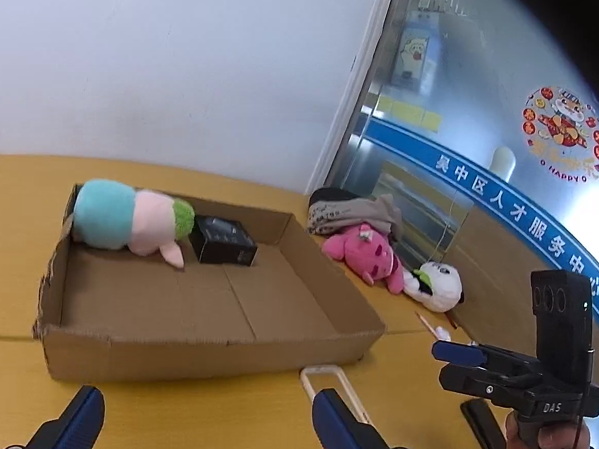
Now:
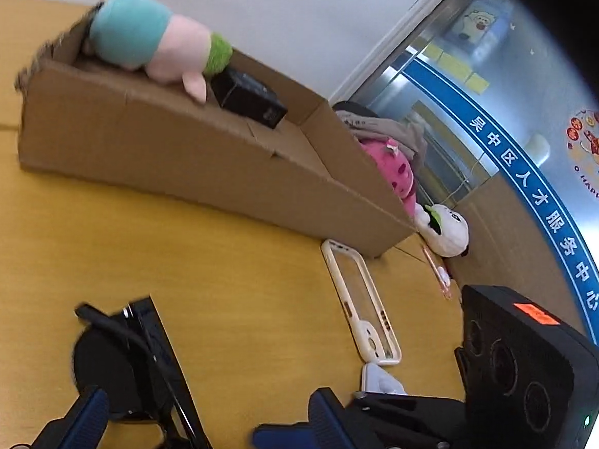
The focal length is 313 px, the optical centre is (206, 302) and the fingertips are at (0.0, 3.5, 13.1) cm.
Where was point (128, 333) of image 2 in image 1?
out of view
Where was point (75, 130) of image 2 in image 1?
[84, 360]
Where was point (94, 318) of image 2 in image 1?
out of view
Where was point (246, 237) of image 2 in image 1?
[230, 394]
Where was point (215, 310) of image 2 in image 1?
out of view
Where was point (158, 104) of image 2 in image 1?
[133, 341]
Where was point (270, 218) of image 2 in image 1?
[247, 373]
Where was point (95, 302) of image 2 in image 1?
out of view
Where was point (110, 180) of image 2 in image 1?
[118, 381]
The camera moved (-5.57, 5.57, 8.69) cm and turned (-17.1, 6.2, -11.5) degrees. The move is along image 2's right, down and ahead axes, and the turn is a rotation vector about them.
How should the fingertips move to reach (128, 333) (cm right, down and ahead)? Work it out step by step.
Match in image 1: out of view, so can't triangulate
Depth by eye: about 16.4 cm
Right of the camera = (x - centre x) * depth / focal length = (128 - 206) * 16.4 / 313 = -4.1 cm
Down from the camera = (y - centre y) * depth / focal length = (333 - 302) * 16.4 / 313 = 1.6 cm
From the fingertips = (right, down, depth) - fingertips = (-4.1, 1.6, 16.4) - (0.0, 3.5, 13.1) = (-4.1, -1.9, 3.3) cm
If I closed now, would that point be between the fingertips? no
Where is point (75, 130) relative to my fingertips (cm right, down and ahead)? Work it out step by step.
Match in image 1: (84, 360)
Lens distortion: too large to triangulate
Depth by eye: about 15.6 cm
Right of the camera: about -7.9 cm
Down from the camera: about -10.4 cm
From the fingertips = (right, down, depth) - fingertips = (-7.9, -10.4, 15.6) - (0.0, 3.5, 13.1) = (-7.9, -13.9, 2.5) cm
If I closed now, would that point be between the fingertips? no
